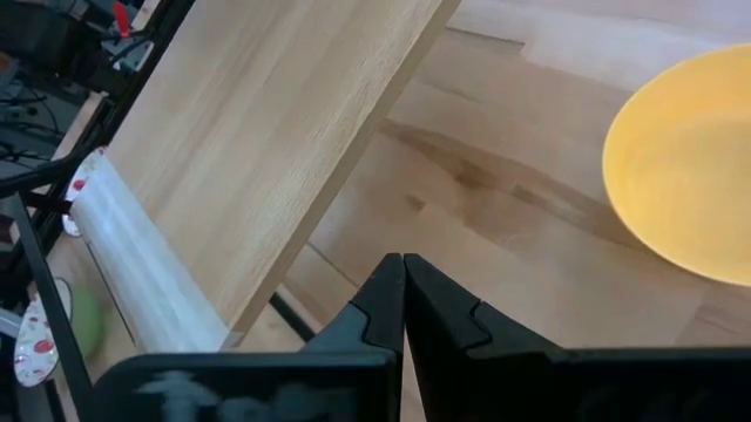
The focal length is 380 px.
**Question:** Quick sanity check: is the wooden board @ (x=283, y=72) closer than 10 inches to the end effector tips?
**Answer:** yes

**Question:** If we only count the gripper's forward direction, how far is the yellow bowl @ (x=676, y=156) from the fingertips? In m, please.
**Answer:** 0.120

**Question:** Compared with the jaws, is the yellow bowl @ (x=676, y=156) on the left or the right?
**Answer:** right

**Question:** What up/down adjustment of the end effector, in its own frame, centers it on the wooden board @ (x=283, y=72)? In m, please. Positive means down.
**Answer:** -0.054

